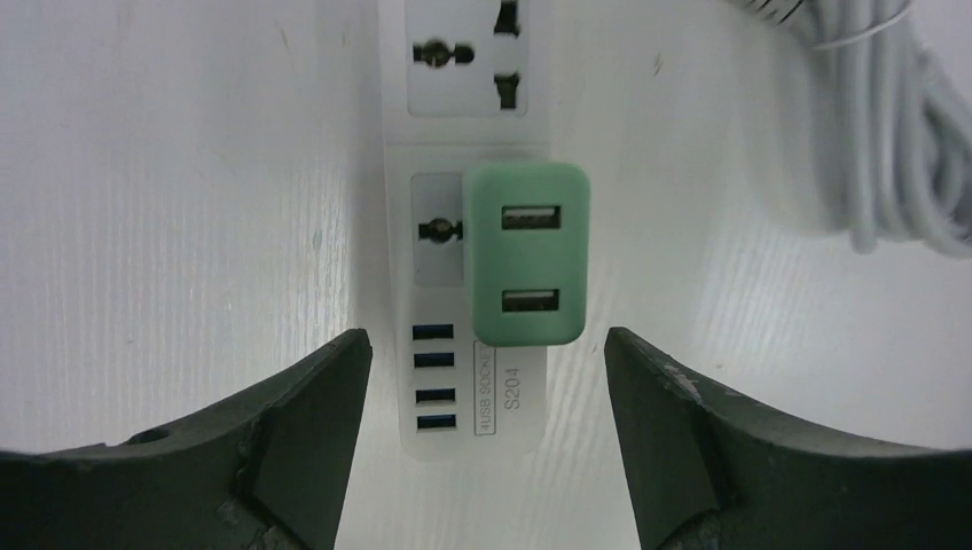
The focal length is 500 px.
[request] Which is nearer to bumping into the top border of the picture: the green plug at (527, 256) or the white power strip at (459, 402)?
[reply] The green plug
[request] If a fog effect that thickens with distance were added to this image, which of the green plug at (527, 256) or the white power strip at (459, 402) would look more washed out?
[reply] The white power strip
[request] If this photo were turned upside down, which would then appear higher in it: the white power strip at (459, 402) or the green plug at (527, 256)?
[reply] The white power strip
